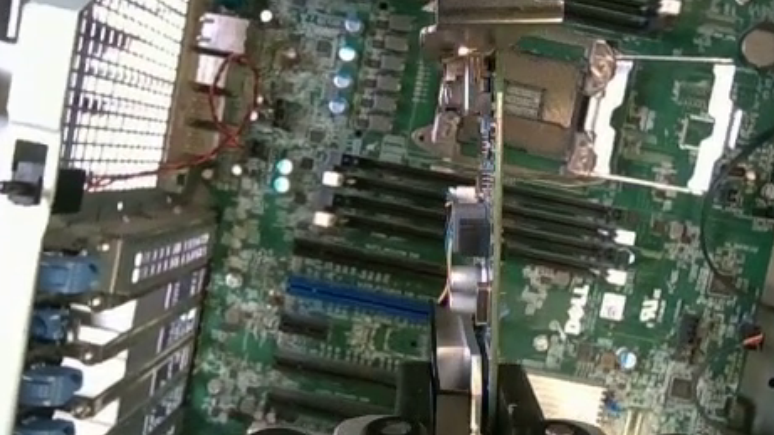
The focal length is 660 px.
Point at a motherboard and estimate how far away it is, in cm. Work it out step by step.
Position in the image: (336, 177)
Edges: (216, 164), (773, 240)
Size in the image = √((773 − 216)² + (240 − 164)²) = 562 px
True size ≈ 28.8 cm
Depth = focal length × true size / size in the image = 660 × 28.8 / 562 = 33.8 cm
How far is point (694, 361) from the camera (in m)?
0.339
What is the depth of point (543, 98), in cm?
33.3
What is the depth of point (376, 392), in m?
0.346
